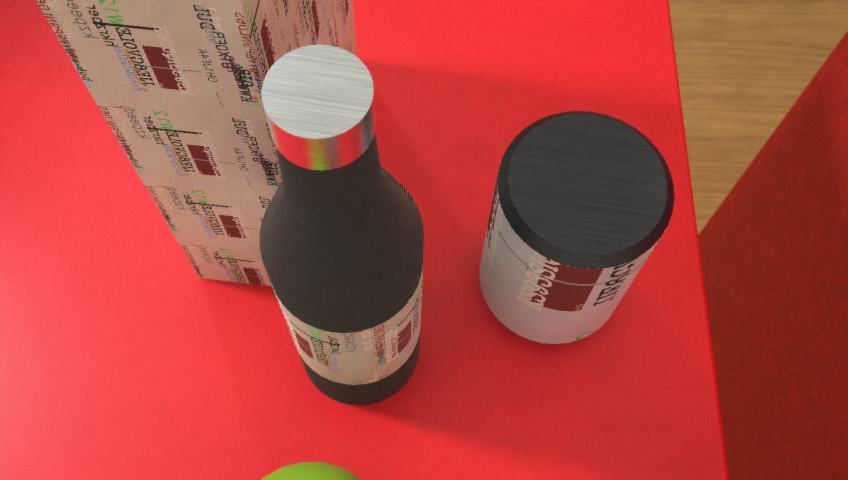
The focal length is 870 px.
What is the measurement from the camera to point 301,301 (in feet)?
1.005

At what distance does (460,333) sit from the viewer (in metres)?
0.448

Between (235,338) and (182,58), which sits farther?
(235,338)

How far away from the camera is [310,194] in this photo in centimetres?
25.8

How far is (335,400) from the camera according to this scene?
43.2cm

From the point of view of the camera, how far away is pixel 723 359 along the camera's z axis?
92.7 centimetres

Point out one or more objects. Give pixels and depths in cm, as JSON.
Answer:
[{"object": "bottle", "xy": [340, 230], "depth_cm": 27.7}]

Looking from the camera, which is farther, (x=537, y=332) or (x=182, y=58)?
(x=537, y=332)

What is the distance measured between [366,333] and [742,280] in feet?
2.116

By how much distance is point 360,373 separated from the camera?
0.379 metres

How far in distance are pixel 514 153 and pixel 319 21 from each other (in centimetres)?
10.2

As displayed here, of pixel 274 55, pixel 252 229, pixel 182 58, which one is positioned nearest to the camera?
pixel 182 58

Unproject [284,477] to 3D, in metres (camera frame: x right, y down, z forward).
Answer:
(-0.058, 0.099, 0.365)

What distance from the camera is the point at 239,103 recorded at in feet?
0.971

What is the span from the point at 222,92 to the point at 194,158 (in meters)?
0.053

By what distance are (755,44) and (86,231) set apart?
1.349 meters

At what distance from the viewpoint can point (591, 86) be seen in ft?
1.679

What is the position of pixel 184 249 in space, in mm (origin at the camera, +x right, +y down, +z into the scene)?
(-116, 5, 423)
